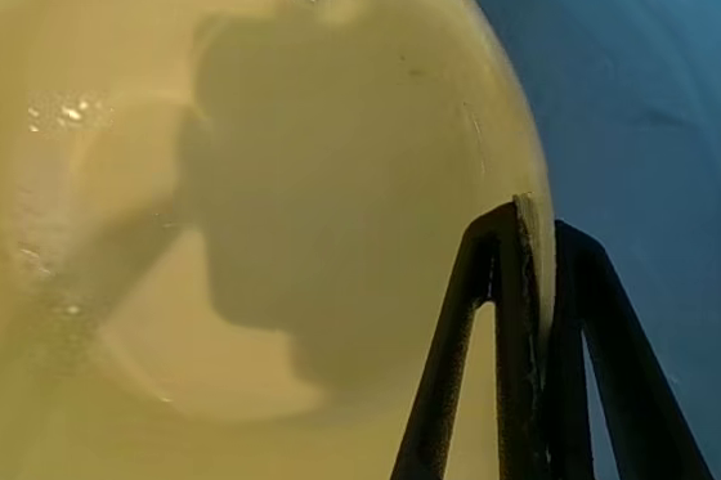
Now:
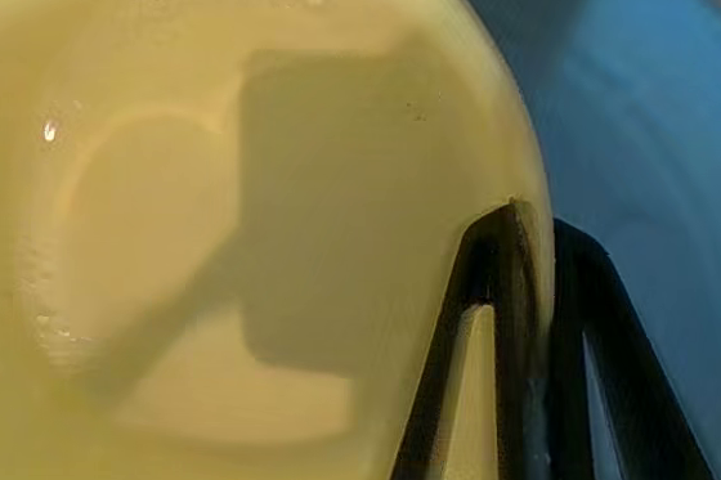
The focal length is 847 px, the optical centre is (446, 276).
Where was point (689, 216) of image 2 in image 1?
[701, 84]
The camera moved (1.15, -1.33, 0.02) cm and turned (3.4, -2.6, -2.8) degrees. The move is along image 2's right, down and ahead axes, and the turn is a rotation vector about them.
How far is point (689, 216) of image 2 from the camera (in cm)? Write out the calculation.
Same point in image 1: (701, 84)
Lens distortion: small
Corrected for the turn = (701, 84) rotated by (-3.4, 2.6, 2.8) degrees = (748, 147)
Parallax in y = 147 - 216 = -69 px
Pixels from centre = 147 - 276 = -129 px
Depth = (focal length * move down - pixels from centre * move ahead) / parallax = (847 * (-1.33) - (-129) * 0.02) / (-69) = (-1126.51 - (-2.58)) / (-69) = -1123.93 / (-69) = 16.3 cm
